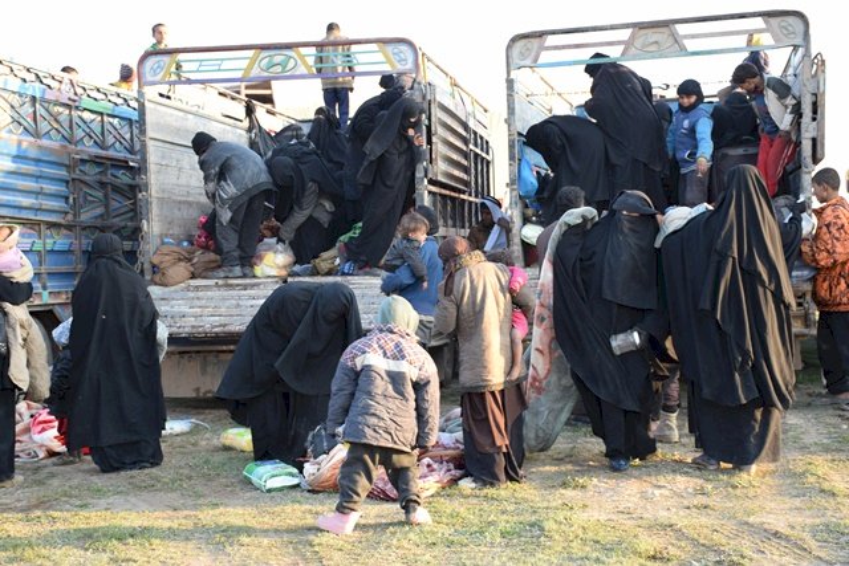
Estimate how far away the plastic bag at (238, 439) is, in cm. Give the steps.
Edges: (219, 439), (252, 440)
True size ~ 20.7 cm
Size in the image = sqrt((252 - 219)**2 + (440 - 439)**2) = 33 px
Focal length ~ 1090 px
Distance = focal length * true size / size in the image = 1090 * 20.7 / 33 = 683.7 cm
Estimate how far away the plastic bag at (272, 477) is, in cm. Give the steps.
Edges: (243, 477), (300, 473)
True size ~ 30.2 cm
Size in the image = sqrt((300 - 243)**2 + (477 - 473)**2) = 57 px
Distance = focal length * true size / size in the image = 1090 * 30.2 / 57 = 577.5 cm
